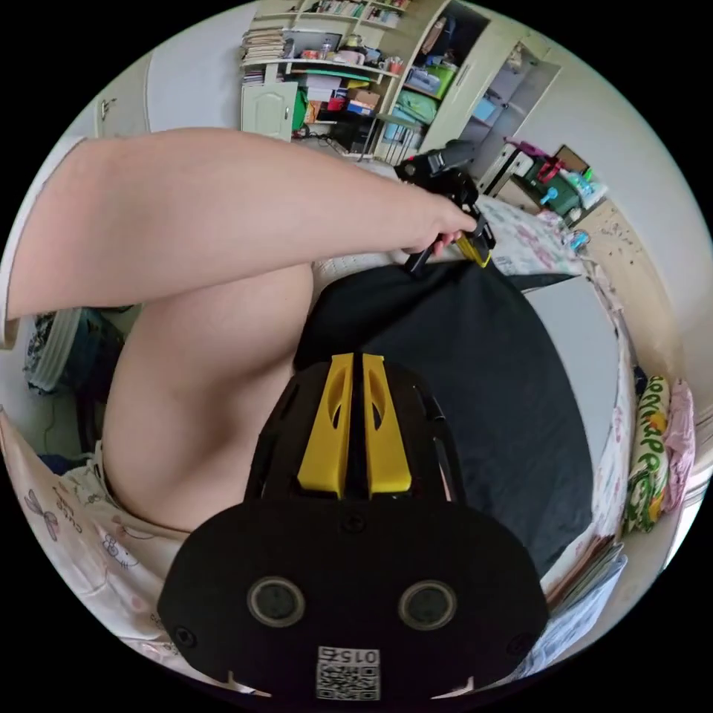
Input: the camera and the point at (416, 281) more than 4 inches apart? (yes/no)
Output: yes
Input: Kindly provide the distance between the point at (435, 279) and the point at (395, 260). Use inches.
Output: 2.6 inches
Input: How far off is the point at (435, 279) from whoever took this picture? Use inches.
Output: 10.9 inches
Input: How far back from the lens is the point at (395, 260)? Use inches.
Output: 11.2 inches
